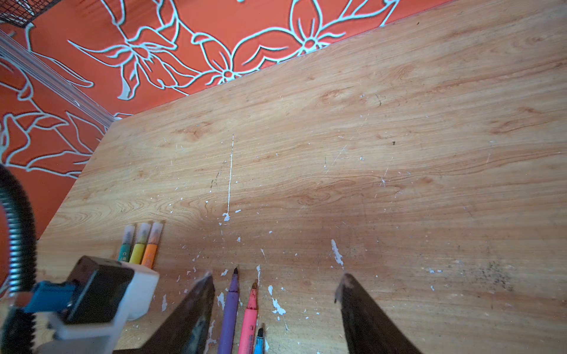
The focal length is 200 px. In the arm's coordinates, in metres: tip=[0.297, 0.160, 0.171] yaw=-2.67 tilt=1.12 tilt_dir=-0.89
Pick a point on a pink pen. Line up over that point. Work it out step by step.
Pink pen: pixel (251, 314)
Going straight down, the gripper lands at: (333, 303)
Gap right in the image ≈ -0.092 m
Gap up in the image ≈ -0.007 m
Image right, in the arm's axes = (cos(yaw), sin(yaw)) = (cos(-2.67), sin(-2.67)) = (-0.891, -0.454)
Image up, in the arm's axes = (-sin(yaw), cos(yaw)) = (0.454, -0.891)
Move = gap right · image right + gap up · image up = -0.092 · (-0.891, -0.454) + (-0.007) · (0.454, -0.891) = (0.079, 0.048) m
Target = tip + move = (0.297, 0.160) + (0.079, 0.048) = (0.376, 0.208) m
Distance to move = √(0.079² + 0.048²) = 0.092 m
Lined up to begin with (within 0.02 m)? 0.092 ≥ 0.02, so no
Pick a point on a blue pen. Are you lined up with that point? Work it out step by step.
Blue pen: pixel (258, 339)
Going straight down, the gripper lands at: (333, 303)
Gap right in the image ≈ -0.082 m
Gap up in the image ≈ -0.029 m
Image right, in the arm's axes = (cos(yaw), sin(yaw)) = (cos(-2.67), sin(-2.67)) = (-0.891, -0.454)
Image up, in the arm's axes = (-sin(yaw), cos(yaw)) = (0.454, -0.891)
Move = gap right · image right + gap up · image up = -0.082 · (-0.891, -0.454) + (-0.029) · (0.454, -0.891) = (0.060, 0.063) m
Target = tip + move = (0.297, 0.160) + (0.060, 0.063) = (0.357, 0.223) m
Distance to move = √(0.060² + 0.063²) = 0.087 m
Lined up (within 0.02 m)? 0.087 ≥ 0.02, so no
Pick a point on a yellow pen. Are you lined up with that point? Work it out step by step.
Yellow pen: pixel (144, 227)
Going straight down, the gripper lands at: (333, 303)
Gap right in the image ≈ -0.317 m
Gap up in the image ≈ 0.119 m
Image right, in the arm's axes = (cos(yaw), sin(yaw)) = (cos(-2.67), sin(-2.67)) = (-0.891, -0.454)
Image up, in the arm's axes = (-sin(yaw), cos(yaw)) = (0.454, -0.891)
Move = gap right · image right + gap up · image up = -0.317 · (-0.891, -0.454) + 0.119 · (0.454, -0.891) = (0.336, 0.038) m
Target = tip + move = (0.297, 0.160) + (0.336, 0.038) = (0.633, 0.198) m
Distance to move = √(0.336² + 0.038²) = 0.338 m
Lined up (within 0.02 m)? 0.338 ≥ 0.02, so no
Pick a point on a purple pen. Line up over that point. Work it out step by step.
Purple pen: pixel (229, 320)
Going straight down, the gripper lands at: (333, 303)
Gap right in the image ≈ -0.120 m
Gap up in the image ≈ -0.013 m
Image right, in the arm's axes = (cos(yaw), sin(yaw)) = (cos(-2.67), sin(-2.67)) = (-0.891, -0.454)
Image up, in the arm's axes = (-sin(yaw), cos(yaw)) = (0.454, -0.891)
Move = gap right · image right + gap up · image up = -0.120 · (-0.891, -0.454) + (-0.013) · (0.454, -0.891) = (0.101, 0.066) m
Target = tip + move = (0.297, 0.160) + (0.101, 0.066) = (0.398, 0.226) m
Distance to move = √(0.101² + 0.066²) = 0.121 m
Lined up to begin with (within 0.02 m)? 0.121 ≥ 0.02, so no
